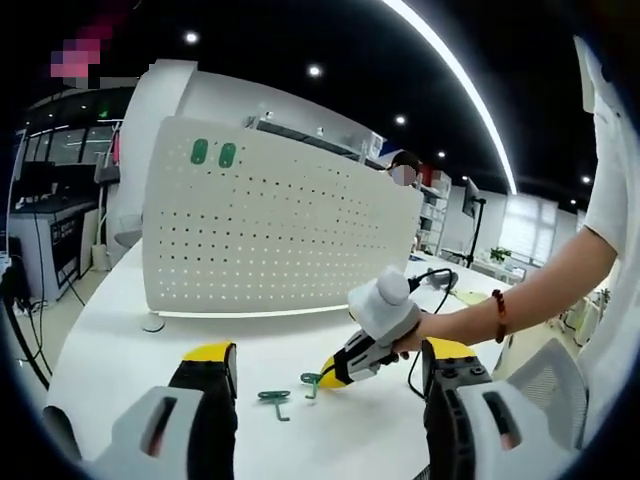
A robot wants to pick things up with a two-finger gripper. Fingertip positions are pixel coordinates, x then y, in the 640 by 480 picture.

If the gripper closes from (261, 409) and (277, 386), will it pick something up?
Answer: Yes

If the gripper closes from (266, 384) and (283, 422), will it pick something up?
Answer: Yes

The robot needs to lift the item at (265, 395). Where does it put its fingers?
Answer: [[273, 417], [275, 388]]

